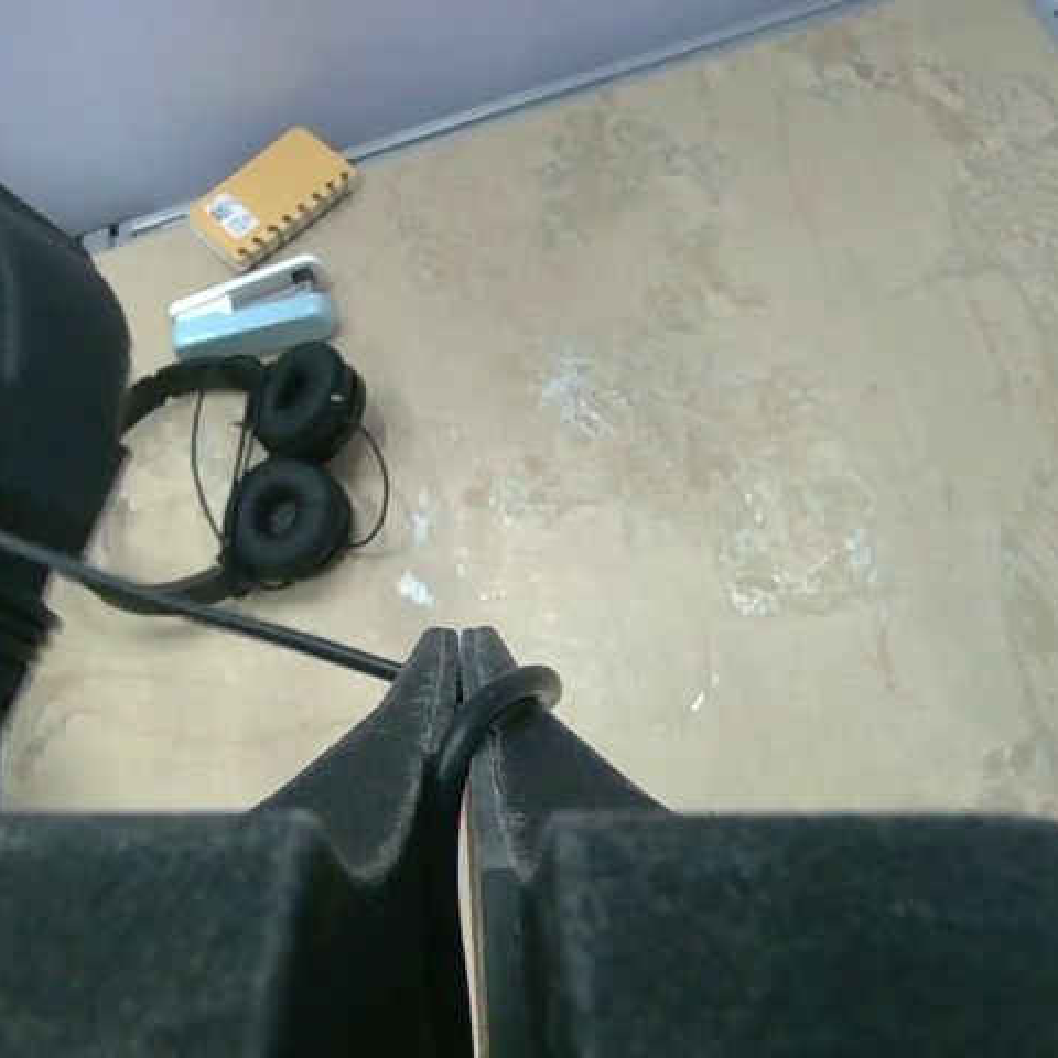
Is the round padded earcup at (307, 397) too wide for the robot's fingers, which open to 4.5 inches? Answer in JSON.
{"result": false}

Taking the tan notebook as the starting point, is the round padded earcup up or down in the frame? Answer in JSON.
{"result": "down"}

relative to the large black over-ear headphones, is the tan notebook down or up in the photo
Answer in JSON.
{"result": "up"}

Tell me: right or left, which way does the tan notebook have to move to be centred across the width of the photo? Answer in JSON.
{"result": "right"}

